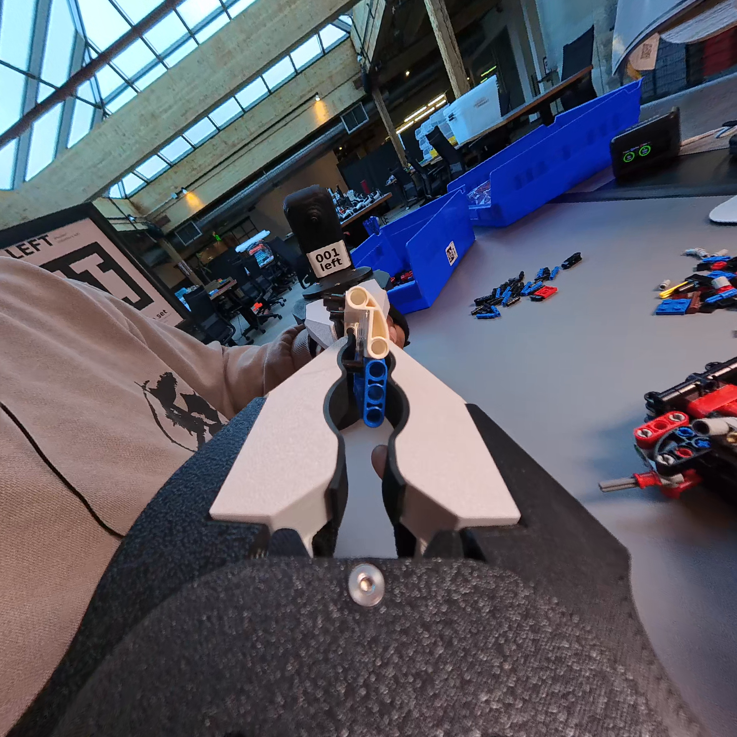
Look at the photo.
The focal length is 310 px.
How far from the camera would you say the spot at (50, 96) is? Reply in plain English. Somewhere near 377.2 centimetres.
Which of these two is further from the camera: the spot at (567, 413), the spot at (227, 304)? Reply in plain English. Looks like the spot at (227, 304).
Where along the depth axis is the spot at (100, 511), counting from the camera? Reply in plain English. I'd say 18.6 centimetres.
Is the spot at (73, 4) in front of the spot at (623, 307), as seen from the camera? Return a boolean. False
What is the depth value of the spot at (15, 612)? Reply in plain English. It's about 13.6 centimetres away.
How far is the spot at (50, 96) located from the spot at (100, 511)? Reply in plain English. Just about 618.9 centimetres.
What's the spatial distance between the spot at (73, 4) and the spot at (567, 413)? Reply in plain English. Roughly 691.4 centimetres.
